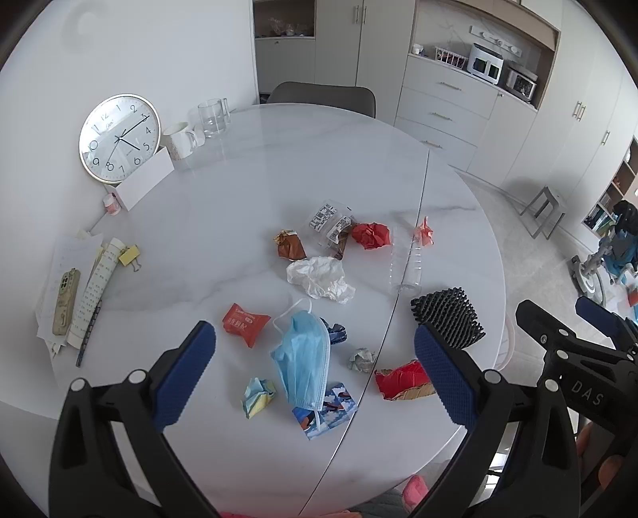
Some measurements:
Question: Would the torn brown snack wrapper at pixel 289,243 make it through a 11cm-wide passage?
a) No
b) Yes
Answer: b

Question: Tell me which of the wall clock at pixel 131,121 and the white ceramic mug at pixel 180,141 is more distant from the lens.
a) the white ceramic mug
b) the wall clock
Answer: a

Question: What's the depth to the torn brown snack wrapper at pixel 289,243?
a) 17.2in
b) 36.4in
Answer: a

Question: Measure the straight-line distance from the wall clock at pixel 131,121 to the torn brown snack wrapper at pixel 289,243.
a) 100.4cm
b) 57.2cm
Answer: b

